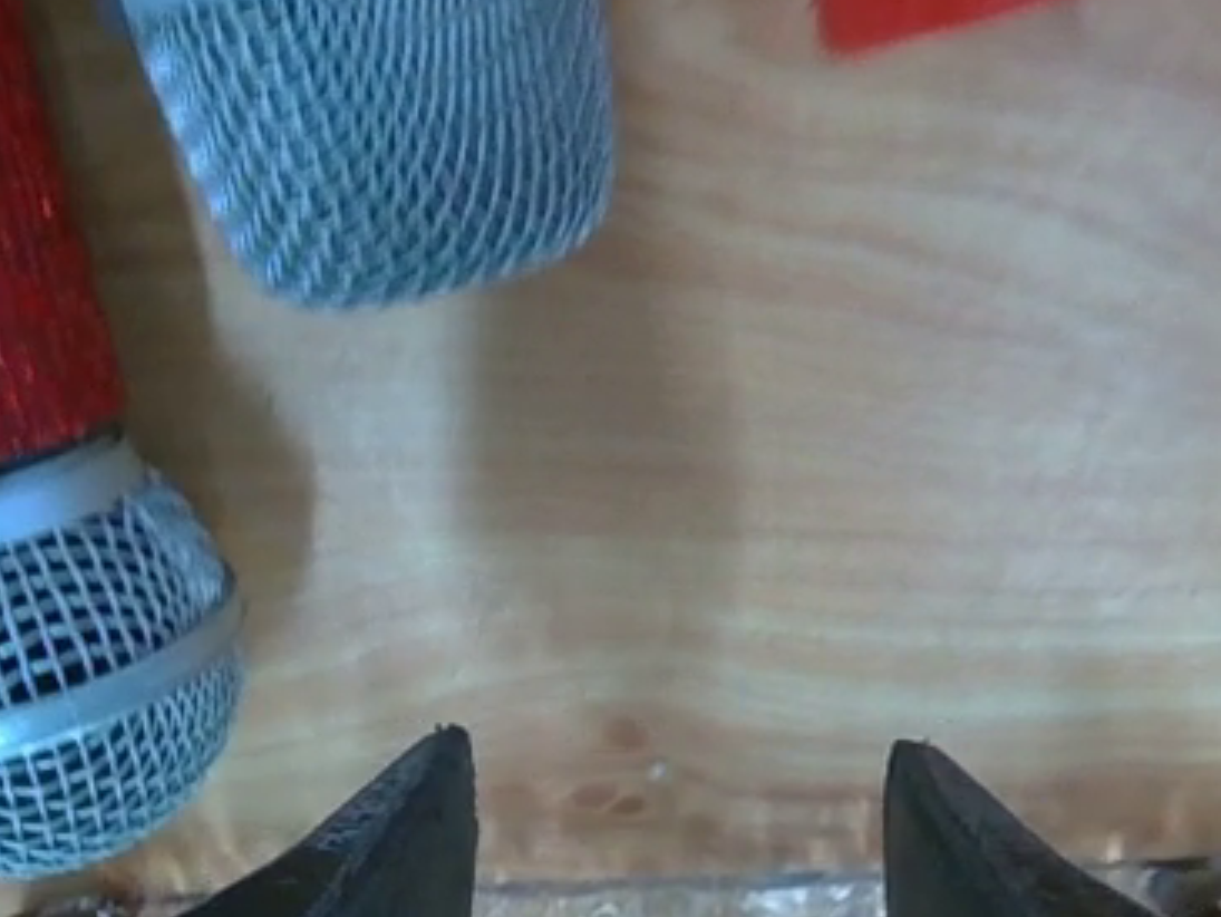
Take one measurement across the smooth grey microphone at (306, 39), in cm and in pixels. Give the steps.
Actual span ≈ 4.3 cm
Opposite edges: (141, 55), (604, 11)
Span in the image = √((604 − 141)² + (55 − 11)²) = 465 px
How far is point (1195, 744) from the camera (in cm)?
20.7
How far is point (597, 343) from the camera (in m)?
0.182
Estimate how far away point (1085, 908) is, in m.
0.100
